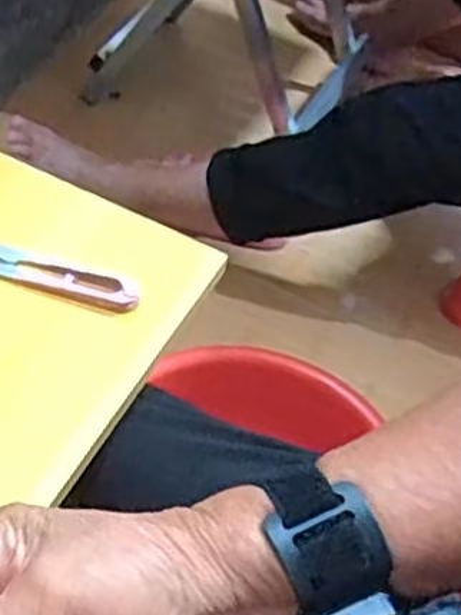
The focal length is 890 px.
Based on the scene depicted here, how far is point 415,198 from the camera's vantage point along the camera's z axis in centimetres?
104.5

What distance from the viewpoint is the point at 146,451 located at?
18.11 inches

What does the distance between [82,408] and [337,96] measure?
3.432 ft

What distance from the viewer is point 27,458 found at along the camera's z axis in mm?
455

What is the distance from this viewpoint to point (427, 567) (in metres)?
0.31

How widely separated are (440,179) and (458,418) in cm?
72.5

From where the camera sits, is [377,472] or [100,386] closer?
[377,472]

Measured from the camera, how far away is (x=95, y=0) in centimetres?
147.7

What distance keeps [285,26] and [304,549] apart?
1390 mm

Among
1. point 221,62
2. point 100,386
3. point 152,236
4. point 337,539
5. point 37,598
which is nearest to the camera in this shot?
point 37,598

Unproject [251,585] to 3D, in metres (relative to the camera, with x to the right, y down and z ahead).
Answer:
(0.008, 0.094, 0.294)

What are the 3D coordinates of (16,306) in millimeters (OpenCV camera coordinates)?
(-121, -1, 499)

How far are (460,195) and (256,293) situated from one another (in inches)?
11.56

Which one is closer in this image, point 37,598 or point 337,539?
point 37,598

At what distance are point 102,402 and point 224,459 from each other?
0.240 feet

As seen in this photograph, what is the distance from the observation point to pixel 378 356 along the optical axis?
1.19m

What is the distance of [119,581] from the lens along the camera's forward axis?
0.905 feet

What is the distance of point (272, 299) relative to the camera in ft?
3.96

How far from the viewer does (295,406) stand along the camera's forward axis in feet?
3.21

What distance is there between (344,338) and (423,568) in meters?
0.89

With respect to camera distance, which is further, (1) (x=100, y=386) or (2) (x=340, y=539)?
(1) (x=100, y=386)

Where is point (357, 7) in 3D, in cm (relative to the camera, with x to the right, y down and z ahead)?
(19.0, -45.8, 151.1)

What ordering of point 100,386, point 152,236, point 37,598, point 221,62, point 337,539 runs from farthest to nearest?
point 221,62, point 152,236, point 100,386, point 337,539, point 37,598
